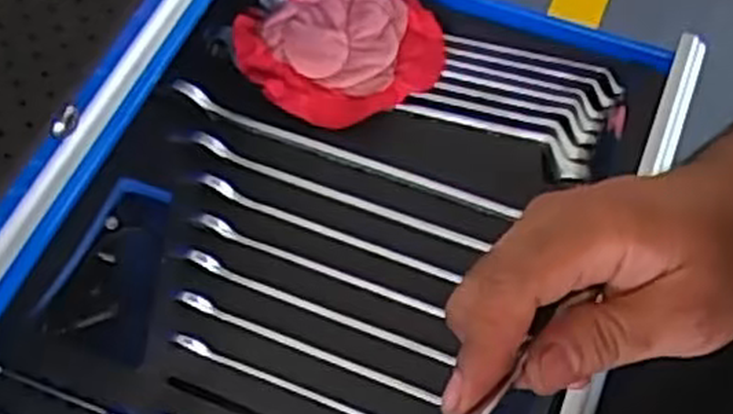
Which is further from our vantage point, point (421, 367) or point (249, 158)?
point (249, 158)

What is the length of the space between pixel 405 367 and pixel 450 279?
72mm

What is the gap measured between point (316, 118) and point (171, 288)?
17.1cm

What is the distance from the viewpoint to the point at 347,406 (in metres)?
0.607

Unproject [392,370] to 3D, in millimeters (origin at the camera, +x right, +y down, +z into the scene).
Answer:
(18, 110, 617)

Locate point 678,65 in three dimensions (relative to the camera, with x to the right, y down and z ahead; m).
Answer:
(0.244, -0.111, 0.707)

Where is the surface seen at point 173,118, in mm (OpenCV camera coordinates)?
(-147, -67, 709)

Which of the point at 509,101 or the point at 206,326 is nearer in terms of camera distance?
the point at 206,326

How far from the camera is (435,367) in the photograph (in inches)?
24.15

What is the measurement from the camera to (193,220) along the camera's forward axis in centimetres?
66.4

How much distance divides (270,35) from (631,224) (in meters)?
0.486

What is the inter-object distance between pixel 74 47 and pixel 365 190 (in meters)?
0.229

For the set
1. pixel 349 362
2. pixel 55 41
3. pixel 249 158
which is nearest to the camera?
pixel 55 41

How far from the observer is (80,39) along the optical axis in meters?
0.559

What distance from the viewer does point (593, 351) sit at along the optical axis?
0.979ft

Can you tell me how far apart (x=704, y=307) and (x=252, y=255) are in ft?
1.330

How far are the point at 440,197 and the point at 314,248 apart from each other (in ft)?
0.329

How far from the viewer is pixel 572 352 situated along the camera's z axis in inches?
11.70

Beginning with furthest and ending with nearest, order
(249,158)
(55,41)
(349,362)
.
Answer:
1. (249,158)
2. (349,362)
3. (55,41)

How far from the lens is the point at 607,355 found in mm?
300

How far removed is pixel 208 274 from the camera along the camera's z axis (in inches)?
25.42

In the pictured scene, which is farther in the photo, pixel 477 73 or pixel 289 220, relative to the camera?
pixel 477 73

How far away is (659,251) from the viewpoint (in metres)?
0.301
